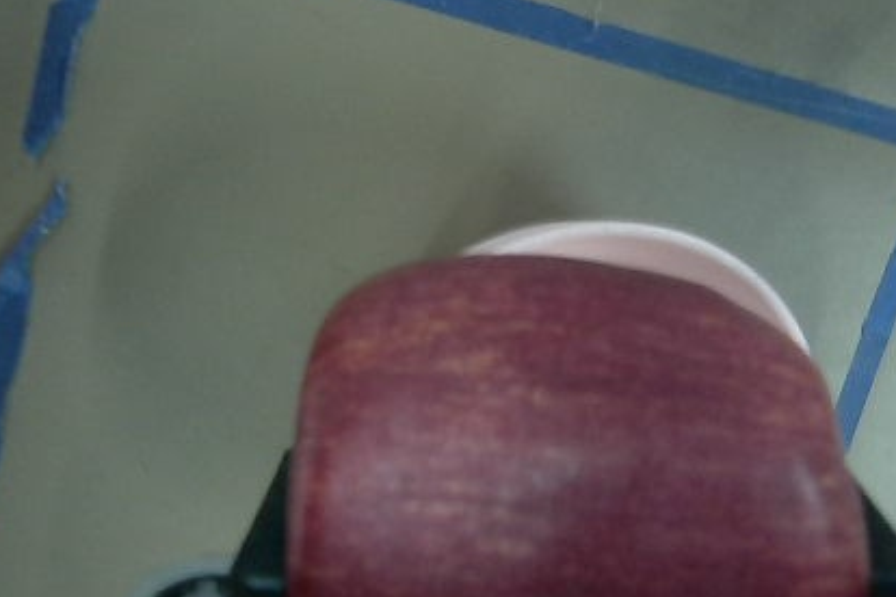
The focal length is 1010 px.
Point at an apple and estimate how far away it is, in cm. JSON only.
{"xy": [576, 554], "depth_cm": 10.5}
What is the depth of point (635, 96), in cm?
27.6
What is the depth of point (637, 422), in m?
0.111
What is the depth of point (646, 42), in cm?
27.3
